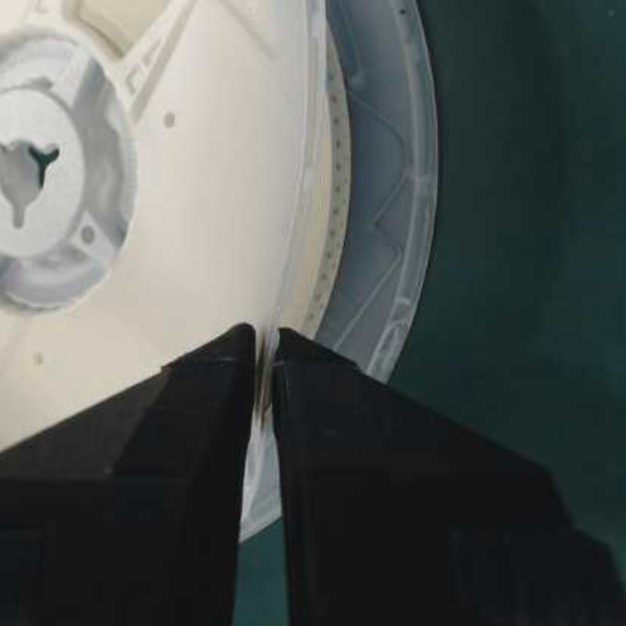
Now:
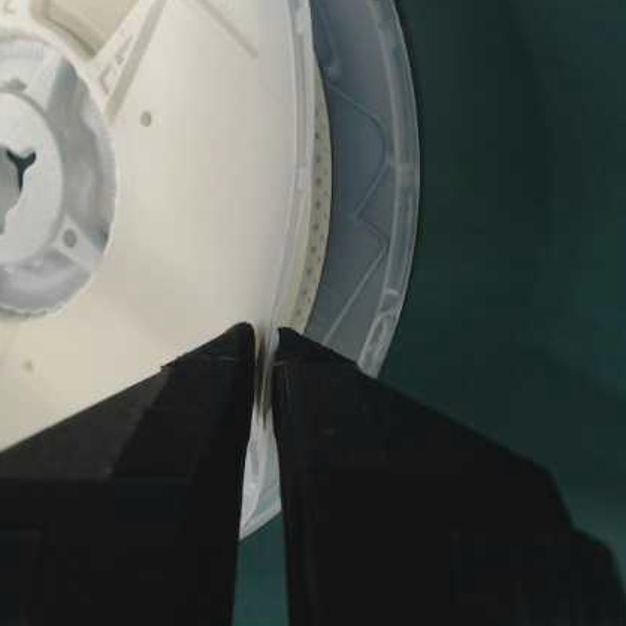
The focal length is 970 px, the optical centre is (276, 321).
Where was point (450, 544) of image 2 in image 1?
on the gripper
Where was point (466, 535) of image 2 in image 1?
on the gripper
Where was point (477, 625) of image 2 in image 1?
on the gripper
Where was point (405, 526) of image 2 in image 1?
on the gripper
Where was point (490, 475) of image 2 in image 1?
on the gripper
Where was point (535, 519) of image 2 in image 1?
on the gripper
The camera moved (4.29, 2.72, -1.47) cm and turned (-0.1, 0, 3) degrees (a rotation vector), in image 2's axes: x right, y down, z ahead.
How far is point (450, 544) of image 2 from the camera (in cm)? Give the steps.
Same point in image 1: it moves with the camera, so can't triangulate
Depth by eye ≈ 7.7 cm
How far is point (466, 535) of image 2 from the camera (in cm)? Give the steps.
Same point in image 1: it moves with the camera, so can't triangulate
Depth by eye ≈ 7.8 cm
